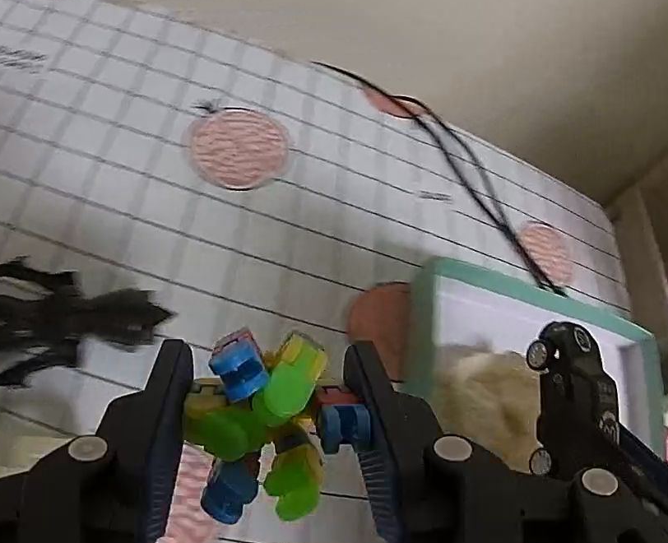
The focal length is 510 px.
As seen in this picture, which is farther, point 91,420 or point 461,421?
point 461,421

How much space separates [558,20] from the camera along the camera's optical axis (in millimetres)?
386

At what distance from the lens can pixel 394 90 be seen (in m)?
0.470

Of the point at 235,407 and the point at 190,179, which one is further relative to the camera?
the point at 190,179

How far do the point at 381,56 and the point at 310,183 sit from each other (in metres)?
0.201

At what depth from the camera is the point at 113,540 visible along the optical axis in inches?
2.44

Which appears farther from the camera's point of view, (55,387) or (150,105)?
(150,105)

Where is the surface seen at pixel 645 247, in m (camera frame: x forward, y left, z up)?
(0.491, -0.352, 0.019)

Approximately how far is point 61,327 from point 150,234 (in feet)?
0.261

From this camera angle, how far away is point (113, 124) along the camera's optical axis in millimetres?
267

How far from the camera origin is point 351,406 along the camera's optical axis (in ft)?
0.328

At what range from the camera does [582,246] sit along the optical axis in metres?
0.424

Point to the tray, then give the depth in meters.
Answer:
(419, 319), 0.278 meters

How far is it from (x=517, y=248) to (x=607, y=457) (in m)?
0.244

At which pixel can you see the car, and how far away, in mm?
[574, 393], 174 mm

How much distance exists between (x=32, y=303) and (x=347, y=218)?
0.626 ft

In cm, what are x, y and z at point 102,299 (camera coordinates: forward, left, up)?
(19.8, 9.7, -1.3)

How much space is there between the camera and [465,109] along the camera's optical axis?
1.585 ft

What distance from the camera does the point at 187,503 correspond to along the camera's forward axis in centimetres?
19.7
